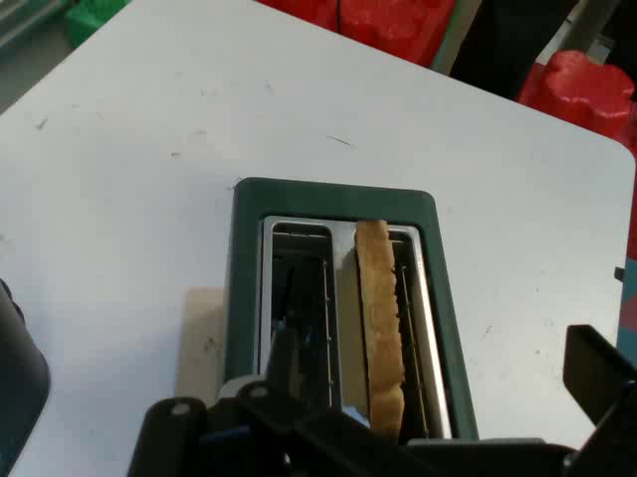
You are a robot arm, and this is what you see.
Please report the distance between the lens and pixel (15, 257). (in cm) Just the number.
49.4
Work out whether pixel (74, 337) or pixel (44, 143) is the more distant one.
pixel (44, 143)
what depth is pixel (361, 90) at
(in cm) Just the number.
68.0
What's the distance from my viewpoint to pixel (571, 240)? (in cm) Just the number.
59.3
Please give distance of pixel (44, 143) from pixel (571, 240). (in cm) Just the number.
51.2
